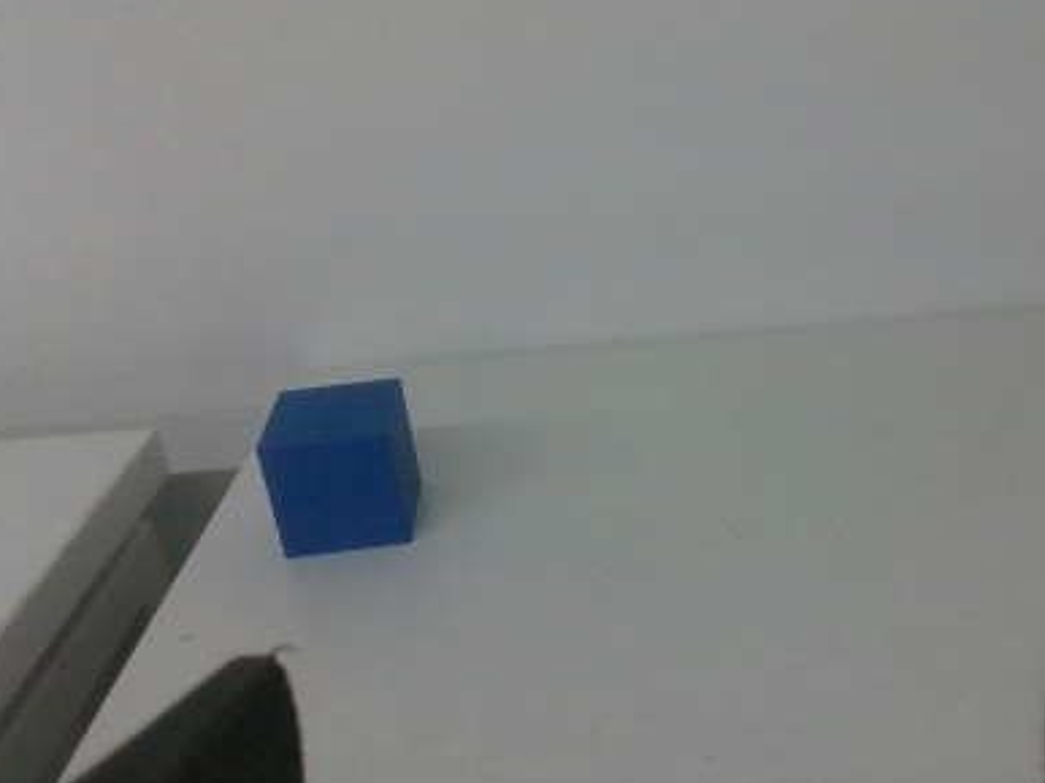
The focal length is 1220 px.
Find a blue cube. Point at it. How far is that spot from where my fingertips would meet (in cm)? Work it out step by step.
Where the fingertips would meet: at (673, 740), depth ≈ 11.9 cm
Blue cube: at (337, 451), depth ≈ 46.4 cm
Ahead = object depth − fingertip depth = 46.4 − 11.9 = 34.5 cm
Right of the fingertips ≈ -11.5 cm
Down from the fingertips ≈ -2.0 cm
Distance = √(ahead² + right² + down²) = √(34.5² + (-11.5)² + (-2.0)²) = 36.4 cm
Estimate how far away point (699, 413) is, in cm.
56.4
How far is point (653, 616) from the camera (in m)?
0.432
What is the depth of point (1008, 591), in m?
0.424
